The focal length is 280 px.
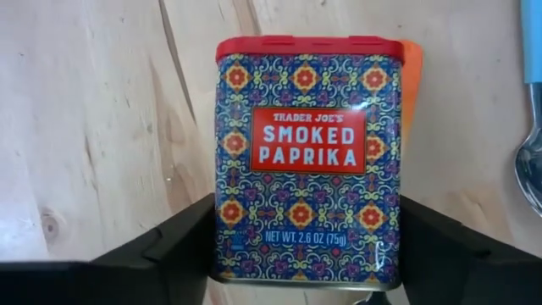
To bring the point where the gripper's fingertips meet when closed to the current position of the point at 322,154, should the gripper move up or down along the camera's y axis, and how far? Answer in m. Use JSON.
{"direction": "up", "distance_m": 0.019}

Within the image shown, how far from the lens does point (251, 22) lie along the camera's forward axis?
13.4 centimetres

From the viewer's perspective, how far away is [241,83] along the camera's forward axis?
0.291 ft

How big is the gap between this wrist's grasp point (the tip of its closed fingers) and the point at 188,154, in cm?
5.9

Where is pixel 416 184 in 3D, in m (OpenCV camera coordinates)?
(0.067, 0.014, 0.128)

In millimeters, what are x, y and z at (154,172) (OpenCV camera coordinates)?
(-57, 8, 132)

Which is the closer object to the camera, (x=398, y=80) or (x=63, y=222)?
(x=398, y=80)

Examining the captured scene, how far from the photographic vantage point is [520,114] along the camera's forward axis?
0.128 meters

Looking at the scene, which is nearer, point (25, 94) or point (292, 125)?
point (292, 125)

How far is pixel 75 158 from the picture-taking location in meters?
0.134

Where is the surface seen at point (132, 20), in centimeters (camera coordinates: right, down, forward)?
(-7.0, -6.7, 13.6)

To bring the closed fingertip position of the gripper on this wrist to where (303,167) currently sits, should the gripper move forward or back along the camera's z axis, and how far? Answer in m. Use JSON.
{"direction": "back", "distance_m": 0.023}

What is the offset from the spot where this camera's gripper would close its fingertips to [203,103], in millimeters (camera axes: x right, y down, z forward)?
(-44, -44, 23)

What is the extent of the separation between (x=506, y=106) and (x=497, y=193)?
42 millimetres

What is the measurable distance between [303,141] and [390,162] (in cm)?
2.8

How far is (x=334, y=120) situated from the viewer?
8.7cm

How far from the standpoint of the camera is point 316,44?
8.6cm

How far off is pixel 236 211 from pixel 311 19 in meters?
0.101

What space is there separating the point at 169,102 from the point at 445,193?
0.454ft

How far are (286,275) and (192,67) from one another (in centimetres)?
10.4

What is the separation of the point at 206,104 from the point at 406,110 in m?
0.093

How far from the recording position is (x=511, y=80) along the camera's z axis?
0.129m

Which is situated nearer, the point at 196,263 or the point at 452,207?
the point at 196,263

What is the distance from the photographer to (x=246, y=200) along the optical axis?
0.284 feet

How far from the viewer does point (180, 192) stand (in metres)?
0.131
